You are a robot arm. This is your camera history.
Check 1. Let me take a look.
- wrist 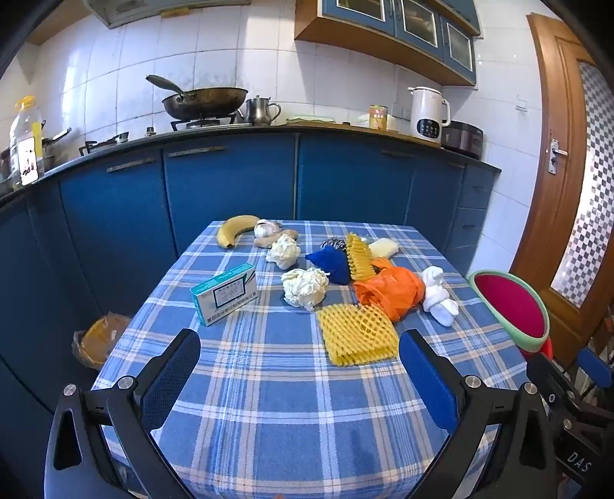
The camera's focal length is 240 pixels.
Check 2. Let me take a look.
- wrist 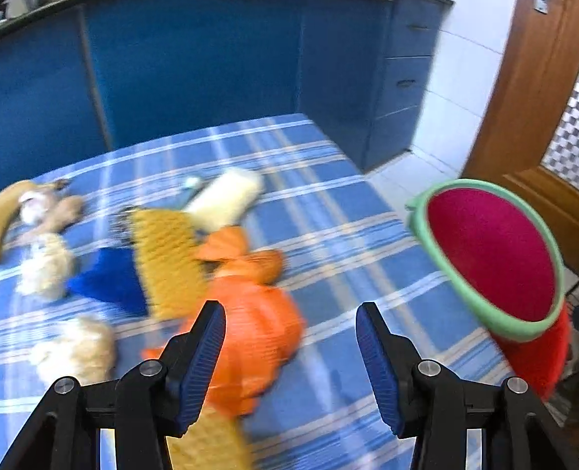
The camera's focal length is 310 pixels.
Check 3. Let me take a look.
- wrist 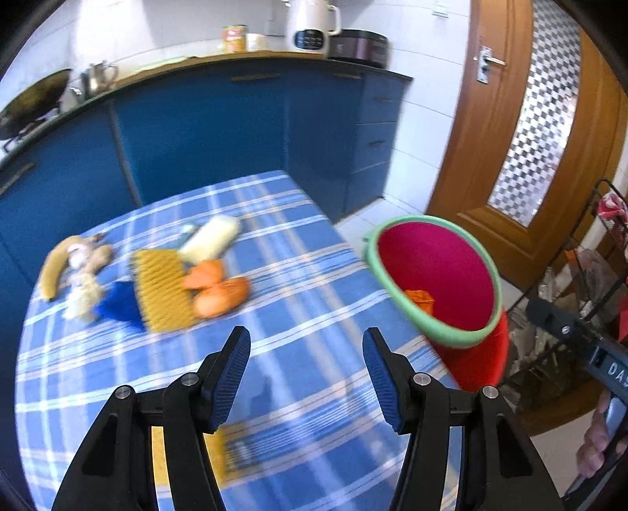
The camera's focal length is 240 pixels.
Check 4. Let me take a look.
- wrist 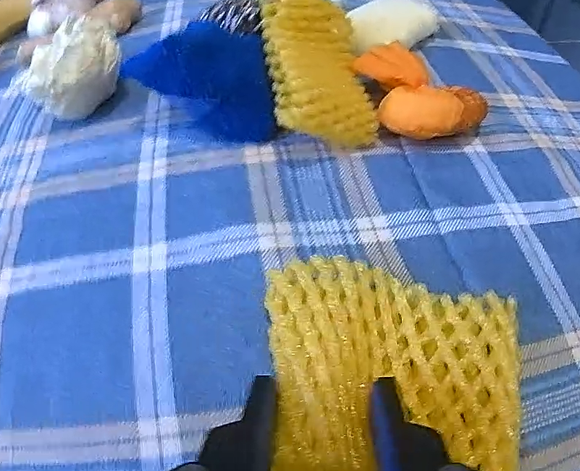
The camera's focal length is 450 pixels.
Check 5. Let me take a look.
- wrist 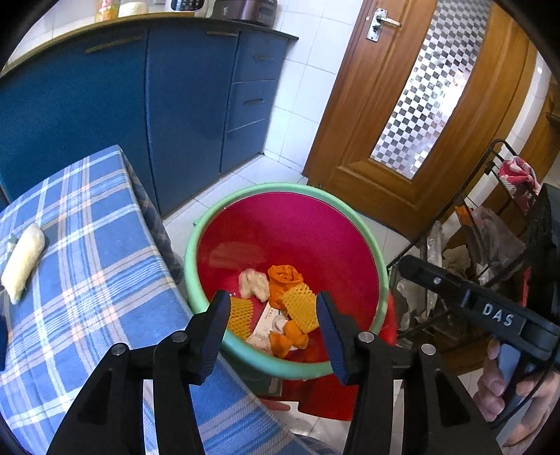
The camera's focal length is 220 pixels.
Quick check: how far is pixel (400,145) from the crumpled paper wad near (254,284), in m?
0.903 metres
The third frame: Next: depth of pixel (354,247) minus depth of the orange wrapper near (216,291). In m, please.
0.897 metres
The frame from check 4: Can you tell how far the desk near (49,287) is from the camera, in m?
0.152 metres
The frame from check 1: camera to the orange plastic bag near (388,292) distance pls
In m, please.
0.282 metres
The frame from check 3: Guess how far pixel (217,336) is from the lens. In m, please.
0.216 metres
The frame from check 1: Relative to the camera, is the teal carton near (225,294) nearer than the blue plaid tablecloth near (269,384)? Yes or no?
no
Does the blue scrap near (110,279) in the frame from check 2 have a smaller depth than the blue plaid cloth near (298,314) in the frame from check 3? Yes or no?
yes
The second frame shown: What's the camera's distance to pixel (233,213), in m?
0.283 metres
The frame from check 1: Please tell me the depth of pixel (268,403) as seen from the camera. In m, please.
0.189 metres
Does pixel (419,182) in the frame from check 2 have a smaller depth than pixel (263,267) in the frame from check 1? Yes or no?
no
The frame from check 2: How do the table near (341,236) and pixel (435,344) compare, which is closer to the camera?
pixel (435,344)
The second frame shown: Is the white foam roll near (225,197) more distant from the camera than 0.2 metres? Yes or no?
yes
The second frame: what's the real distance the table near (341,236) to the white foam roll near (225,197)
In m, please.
0.115 metres
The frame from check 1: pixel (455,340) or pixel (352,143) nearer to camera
pixel (455,340)
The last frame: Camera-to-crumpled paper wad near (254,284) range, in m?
0.429 metres
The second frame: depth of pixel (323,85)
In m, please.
0.770 metres
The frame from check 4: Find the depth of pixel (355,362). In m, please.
0.116 metres
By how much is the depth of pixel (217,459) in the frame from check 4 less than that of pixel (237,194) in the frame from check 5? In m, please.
0.184 metres
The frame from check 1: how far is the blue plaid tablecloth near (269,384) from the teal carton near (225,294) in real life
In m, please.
0.124 metres
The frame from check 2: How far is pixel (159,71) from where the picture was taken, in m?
0.469 metres
